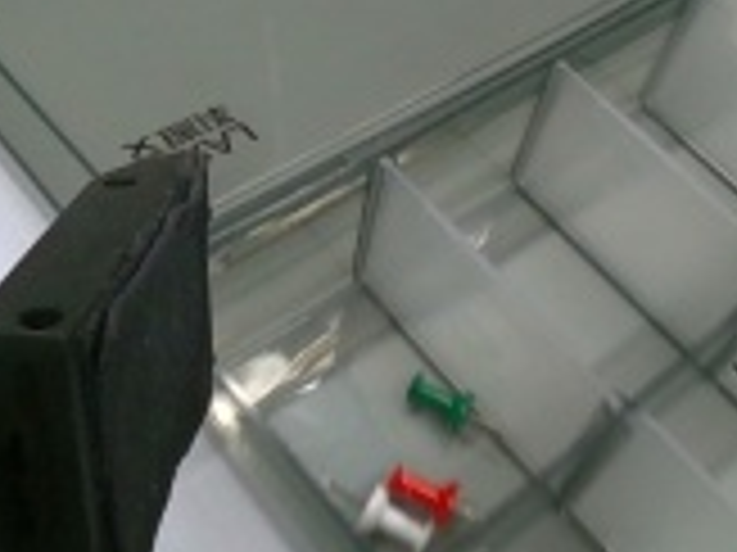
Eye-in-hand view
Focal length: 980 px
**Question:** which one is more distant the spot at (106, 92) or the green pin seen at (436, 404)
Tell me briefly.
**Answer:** The spot at (106, 92) is further.

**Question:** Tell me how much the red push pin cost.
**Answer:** Can't tell from the photo.

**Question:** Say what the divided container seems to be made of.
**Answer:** It seems to be made of clear plastic.

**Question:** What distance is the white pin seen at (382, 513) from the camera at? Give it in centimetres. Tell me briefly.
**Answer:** 18.7 cm or so.

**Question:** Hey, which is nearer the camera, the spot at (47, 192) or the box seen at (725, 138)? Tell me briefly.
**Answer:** The spot at (47, 192).

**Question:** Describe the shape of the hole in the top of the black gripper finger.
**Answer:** Round.

